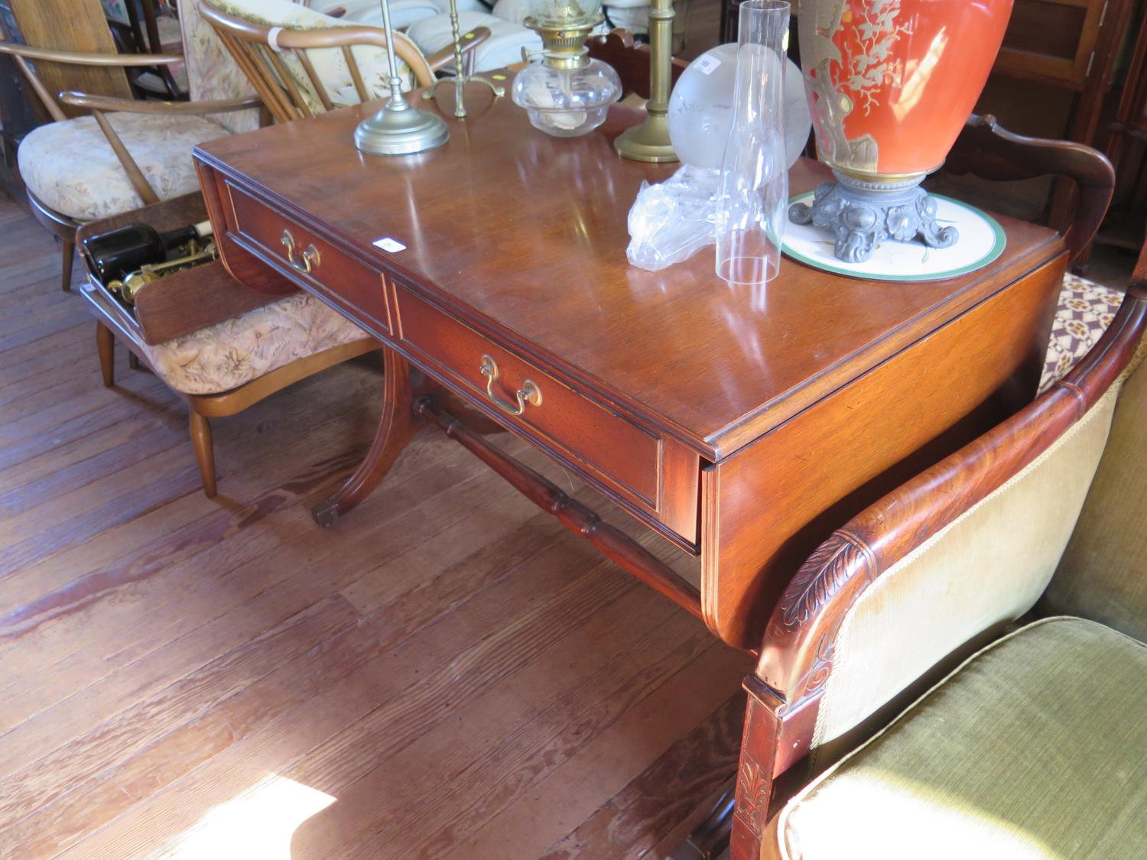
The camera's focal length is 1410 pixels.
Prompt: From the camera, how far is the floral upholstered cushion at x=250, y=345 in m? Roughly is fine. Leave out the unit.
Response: 2.6

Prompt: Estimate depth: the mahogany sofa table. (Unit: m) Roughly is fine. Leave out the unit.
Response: 1.6

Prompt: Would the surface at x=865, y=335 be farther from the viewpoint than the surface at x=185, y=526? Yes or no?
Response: No

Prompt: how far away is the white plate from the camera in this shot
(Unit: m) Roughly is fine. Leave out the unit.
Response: 1.7

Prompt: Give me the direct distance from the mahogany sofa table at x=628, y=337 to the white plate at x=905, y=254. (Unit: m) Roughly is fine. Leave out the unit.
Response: 0.4

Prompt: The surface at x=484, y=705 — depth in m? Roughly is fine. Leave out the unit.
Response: 2.2

